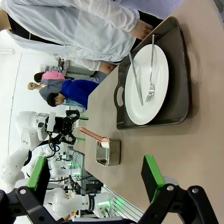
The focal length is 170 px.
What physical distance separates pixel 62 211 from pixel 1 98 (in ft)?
15.17

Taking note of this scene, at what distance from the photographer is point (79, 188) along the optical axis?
2133 mm

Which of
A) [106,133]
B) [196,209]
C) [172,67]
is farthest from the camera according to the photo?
[106,133]

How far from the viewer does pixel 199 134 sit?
1.087 ft

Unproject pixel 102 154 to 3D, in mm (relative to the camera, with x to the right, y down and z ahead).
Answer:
(-44, 211, 827)

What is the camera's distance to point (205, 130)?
317 mm

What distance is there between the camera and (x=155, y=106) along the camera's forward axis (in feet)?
1.53

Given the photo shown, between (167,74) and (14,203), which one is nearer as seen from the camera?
(14,203)

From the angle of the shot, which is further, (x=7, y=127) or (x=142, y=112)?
(x=7, y=127)

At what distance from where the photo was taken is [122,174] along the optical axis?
648 mm

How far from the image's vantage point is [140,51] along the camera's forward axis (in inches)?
21.84

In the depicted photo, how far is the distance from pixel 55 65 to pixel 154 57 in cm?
531.5

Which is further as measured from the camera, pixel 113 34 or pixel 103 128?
pixel 103 128

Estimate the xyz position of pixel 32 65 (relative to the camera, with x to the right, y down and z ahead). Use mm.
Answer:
(-2523, -1521, 4865)

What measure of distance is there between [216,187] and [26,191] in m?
0.32

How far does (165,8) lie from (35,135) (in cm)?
203.1

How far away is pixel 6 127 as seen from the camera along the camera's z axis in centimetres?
427.2

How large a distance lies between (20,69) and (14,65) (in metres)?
0.24

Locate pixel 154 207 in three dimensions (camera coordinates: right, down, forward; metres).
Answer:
(0.025, 0.054, 0.084)

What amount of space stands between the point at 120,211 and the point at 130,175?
1.618ft

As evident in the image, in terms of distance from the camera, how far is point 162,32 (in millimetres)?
462

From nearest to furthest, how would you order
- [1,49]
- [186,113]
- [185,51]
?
[186,113], [185,51], [1,49]

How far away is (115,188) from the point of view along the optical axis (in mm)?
700
